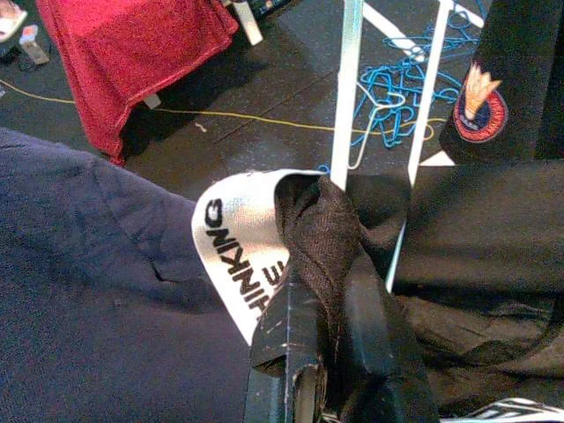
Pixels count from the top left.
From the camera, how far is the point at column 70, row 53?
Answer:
99cm
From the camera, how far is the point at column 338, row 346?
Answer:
7cm
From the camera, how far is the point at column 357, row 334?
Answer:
6cm
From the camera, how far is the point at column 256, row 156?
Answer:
103cm
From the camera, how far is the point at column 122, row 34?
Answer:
95cm
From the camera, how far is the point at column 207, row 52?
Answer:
108cm
